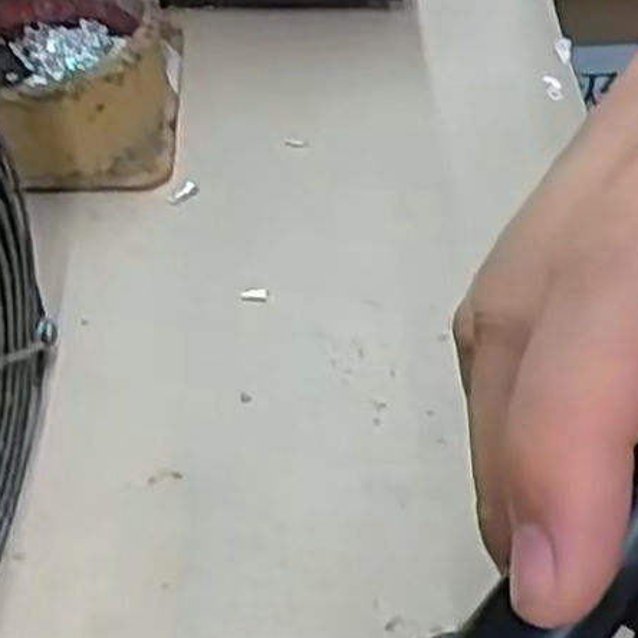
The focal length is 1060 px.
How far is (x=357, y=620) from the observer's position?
0.856ft

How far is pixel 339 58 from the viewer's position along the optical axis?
1.309 ft

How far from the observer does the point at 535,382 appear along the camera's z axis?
5.71 inches

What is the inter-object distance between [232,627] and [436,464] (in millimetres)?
66

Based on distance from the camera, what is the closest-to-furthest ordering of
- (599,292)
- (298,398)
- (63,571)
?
(599,292) < (63,571) < (298,398)

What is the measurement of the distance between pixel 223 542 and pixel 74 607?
3.7cm

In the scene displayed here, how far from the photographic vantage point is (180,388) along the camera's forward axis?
11.84 inches

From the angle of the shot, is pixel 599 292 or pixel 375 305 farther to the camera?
pixel 375 305

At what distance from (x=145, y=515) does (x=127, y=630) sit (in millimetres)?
29

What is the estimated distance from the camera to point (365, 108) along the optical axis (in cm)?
38.1

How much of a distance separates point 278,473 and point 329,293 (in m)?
0.063

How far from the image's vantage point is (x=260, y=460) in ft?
0.946

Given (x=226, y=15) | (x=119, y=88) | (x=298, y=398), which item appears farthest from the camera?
(x=226, y=15)

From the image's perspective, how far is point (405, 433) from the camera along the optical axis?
29.3cm

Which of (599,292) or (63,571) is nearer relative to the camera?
(599,292)

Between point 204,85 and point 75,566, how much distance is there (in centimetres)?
18.0

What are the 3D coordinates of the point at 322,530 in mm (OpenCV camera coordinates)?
(1, 53, 276)

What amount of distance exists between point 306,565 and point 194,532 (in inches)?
1.15

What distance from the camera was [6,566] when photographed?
27.0 cm

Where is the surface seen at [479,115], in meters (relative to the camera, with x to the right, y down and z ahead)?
(0.059, -0.075, 0.385)

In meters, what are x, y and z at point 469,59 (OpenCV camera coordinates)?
(0.058, -0.100, 0.402)

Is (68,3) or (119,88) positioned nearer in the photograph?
(119,88)

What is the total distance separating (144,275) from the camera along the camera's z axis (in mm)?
329
